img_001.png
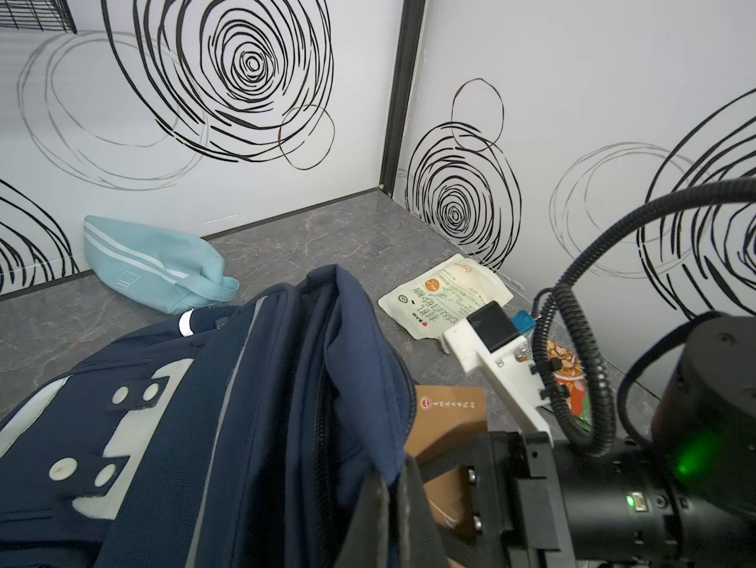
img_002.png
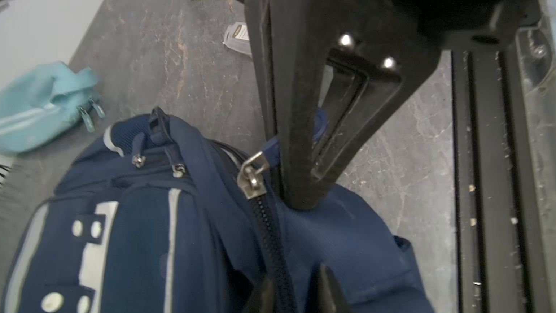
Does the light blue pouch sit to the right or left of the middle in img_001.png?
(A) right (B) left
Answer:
(B)
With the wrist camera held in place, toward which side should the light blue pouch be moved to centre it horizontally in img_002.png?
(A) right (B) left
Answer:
(A)
